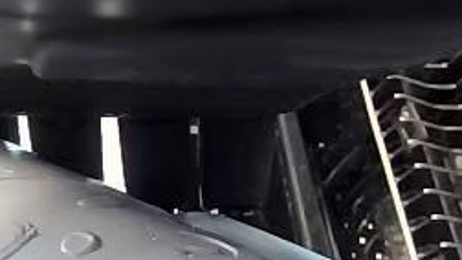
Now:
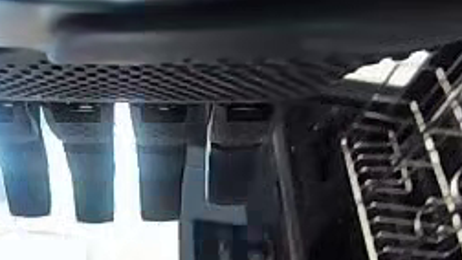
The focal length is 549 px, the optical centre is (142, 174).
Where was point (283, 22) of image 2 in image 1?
on the gripper
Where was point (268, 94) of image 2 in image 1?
on the gripper
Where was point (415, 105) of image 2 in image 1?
out of view
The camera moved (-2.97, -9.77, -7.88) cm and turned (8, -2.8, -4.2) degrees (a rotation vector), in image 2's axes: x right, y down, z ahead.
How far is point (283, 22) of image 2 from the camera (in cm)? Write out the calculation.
In image 1: it moves with the camera, so can't triangulate
Depth ≈ 6.0 cm
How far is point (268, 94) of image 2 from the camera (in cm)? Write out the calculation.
In image 1: it moves with the camera, so can't triangulate
Depth ≈ 8.9 cm
